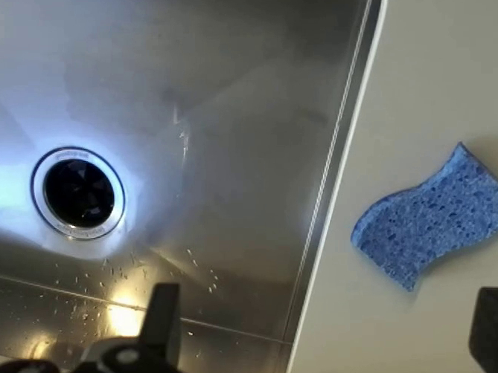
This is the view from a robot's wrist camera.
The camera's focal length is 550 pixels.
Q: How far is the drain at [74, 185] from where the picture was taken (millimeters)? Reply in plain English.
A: From the lens, the drain at [74, 185] is about 661 millimeters away.
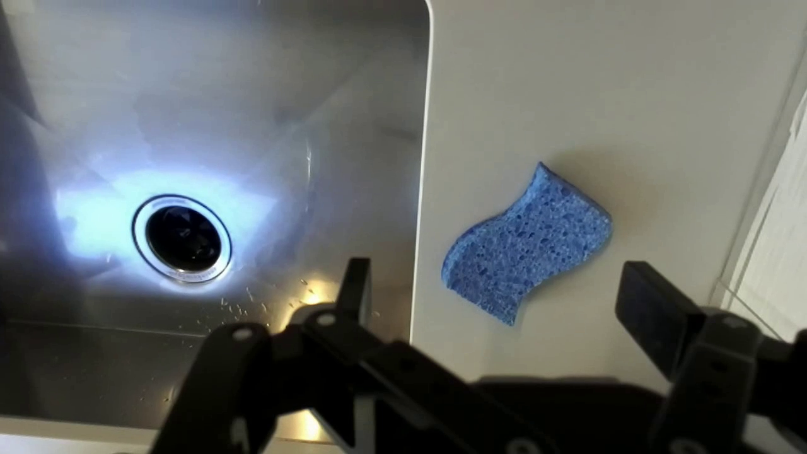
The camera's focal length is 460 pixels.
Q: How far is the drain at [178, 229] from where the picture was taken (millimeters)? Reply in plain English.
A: From the lens, the drain at [178, 229] is about 559 millimeters away.
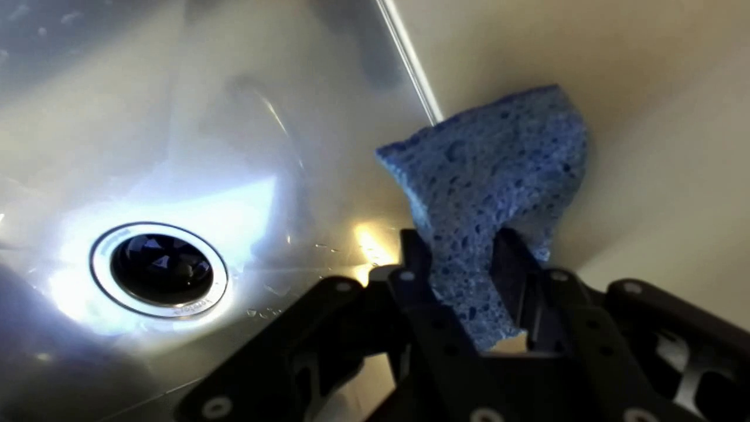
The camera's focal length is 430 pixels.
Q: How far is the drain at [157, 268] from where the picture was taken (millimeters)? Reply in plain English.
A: From the lens, the drain at [157, 268] is about 411 millimeters away.
